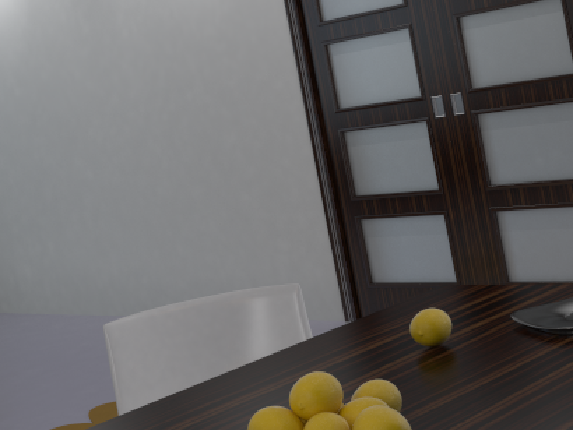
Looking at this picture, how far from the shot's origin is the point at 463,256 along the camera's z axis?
5.95 metres

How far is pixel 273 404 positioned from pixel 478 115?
149 inches

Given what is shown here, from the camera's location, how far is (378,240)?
6.31 metres

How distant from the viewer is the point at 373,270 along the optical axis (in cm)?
638

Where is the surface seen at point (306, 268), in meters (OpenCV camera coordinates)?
(0.10, 0.28, 6.65)

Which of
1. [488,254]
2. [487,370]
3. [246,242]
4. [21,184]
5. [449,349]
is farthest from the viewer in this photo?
[21,184]

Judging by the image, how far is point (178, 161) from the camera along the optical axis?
7.20m

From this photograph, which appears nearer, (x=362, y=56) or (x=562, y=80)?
(x=562, y=80)

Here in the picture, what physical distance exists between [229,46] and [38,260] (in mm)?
2535

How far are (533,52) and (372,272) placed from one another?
1.51m

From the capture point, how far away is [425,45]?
19.1ft

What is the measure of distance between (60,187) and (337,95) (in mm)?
2529

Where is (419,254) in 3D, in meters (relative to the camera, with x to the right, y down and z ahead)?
(0.64, 0.19, 6.15)

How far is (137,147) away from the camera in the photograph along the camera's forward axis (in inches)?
293

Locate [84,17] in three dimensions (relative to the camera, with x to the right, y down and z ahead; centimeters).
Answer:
(-125, -122, 753)

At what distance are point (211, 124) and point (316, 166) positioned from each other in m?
0.80

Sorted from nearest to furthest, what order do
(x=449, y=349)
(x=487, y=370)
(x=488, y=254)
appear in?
(x=487, y=370) < (x=449, y=349) < (x=488, y=254)

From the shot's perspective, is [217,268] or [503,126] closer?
[503,126]

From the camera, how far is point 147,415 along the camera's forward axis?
7.20 feet

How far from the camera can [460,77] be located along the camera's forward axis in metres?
5.73

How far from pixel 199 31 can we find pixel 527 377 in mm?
5061

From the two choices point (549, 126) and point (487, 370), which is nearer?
point (487, 370)

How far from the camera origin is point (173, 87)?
708 cm
